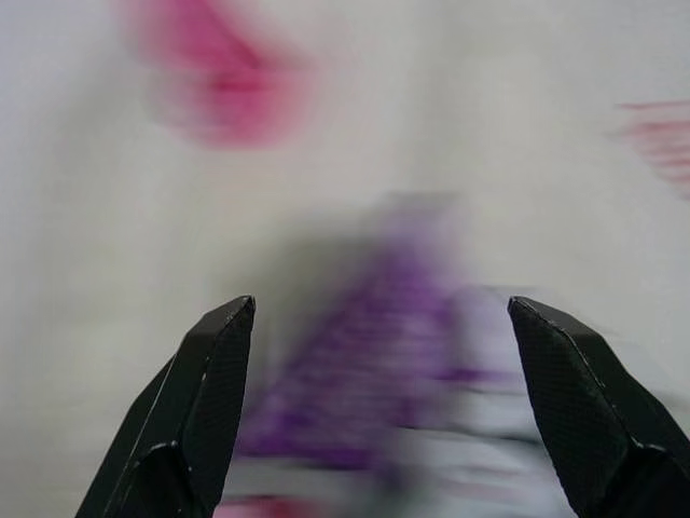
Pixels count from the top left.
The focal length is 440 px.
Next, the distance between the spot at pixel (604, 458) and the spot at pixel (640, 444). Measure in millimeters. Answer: I'd say 9 millimeters.
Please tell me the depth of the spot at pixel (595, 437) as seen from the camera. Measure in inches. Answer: Maybe 2.9 inches.
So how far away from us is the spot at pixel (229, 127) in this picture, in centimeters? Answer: Estimated at 18.5 centimeters.
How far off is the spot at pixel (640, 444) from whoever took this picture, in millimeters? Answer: About 64 millimeters.
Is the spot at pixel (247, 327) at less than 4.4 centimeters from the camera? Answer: no
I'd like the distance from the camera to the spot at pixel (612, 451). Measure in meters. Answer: It's roughly 0.069 meters from the lens.
